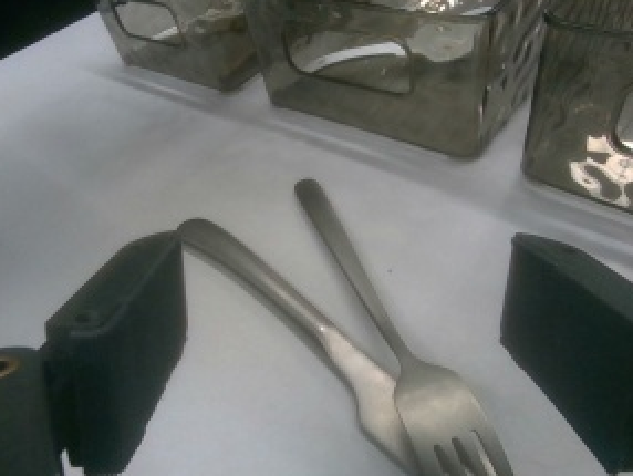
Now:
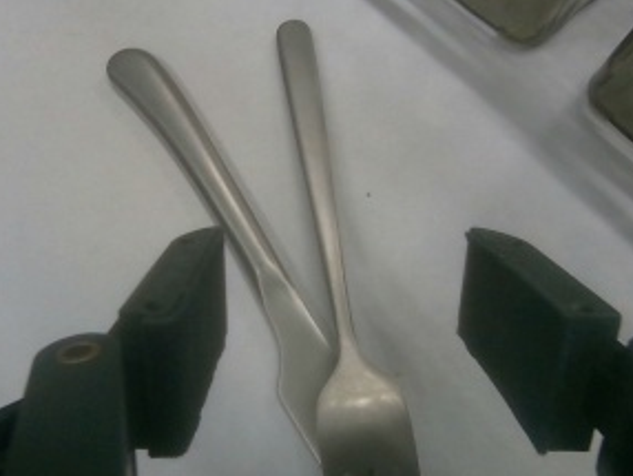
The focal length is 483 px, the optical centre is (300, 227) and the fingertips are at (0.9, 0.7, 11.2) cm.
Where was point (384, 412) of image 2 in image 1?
[457, 400]
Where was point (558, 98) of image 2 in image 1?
[505, 182]
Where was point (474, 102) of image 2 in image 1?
[447, 198]
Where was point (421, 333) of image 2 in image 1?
[464, 352]
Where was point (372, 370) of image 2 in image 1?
[435, 369]
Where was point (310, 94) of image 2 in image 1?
[328, 217]
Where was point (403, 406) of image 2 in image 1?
[472, 394]
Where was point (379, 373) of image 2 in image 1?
[442, 370]
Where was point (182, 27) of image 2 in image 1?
[225, 201]
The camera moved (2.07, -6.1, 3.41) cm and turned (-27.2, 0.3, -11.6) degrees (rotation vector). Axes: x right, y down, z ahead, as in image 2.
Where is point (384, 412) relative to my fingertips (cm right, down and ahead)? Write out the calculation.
Match in image 1: (457, 400)
Lens distortion: small
With the camera's turn undone = (457, 400) rotated by (27.2, -0.3, 11.6) degrees = (431, 191)
Parallax in y = 191 − 412 = -221 px
Pixels from centre = 191 − 227 = -36 px
Depth = (focal length × move down − pixels from centre × move ahead) ÷ parallax = (483 × (-6.1) − (-36) × 3.41) ÷ (-221) = (-2946.3 − (-122.76)) ÷ (-221) = -2823.54 ÷ (-221) = 12.8 cm
Right of the camera = (x − centre x) × depth ÷ focal length = (384 − 300) × 12.8 ÷ 483 = 2.2 cm
Down from the camera = (y − centre y) × depth ÷ focal length = (412 − 227) × 12.8 ÷ 483 = 4.9 cm
From the fingertips = (right, down, depth) − fingertips = (2.2, 4.9, 12.8) − (0.9, 0.7, 11.2) = (1.3, 4.2, 1.6) cm
Between the fingers? no
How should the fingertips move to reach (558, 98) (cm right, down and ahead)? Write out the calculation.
Match in image 1: (505, 182)
Lens distortion: small
With the camera's turn undone = (505, 182) rotated by (27.2, -0.3, 11.6) degrees = (564, -25)
Parallax in y = -25 − 98 = -123 px
Pixels from centre = -25 − 227 = -252 px
Depth = (focal length × move down − pixels from centre × move ahead) ÷ parallax = (483 × (-6.1) − (-252) × 3.41) ÷ (-123) = (-2946.3 − (-859.32)) ÷ (-123) = -2086.98 ÷ (-123) = 17.0 cm
Right of the camera = (x − centre x) × depth ÷ focal length = (558 − 300) × 17.0 ÷ 483 = 9.1 cm
Down from the camera = (y − centre y) × depth ÷ focal length = (98 − 227) × 17.0 ÷ 483 = -4.5 cm
From the fingertips = (right, down, depth) − fingertips = (9.1, -4.5, 17.0) − (0.9, 0.7, 11.2) = (8.2, -5.2, 5.8) cm
Between the fingers? no
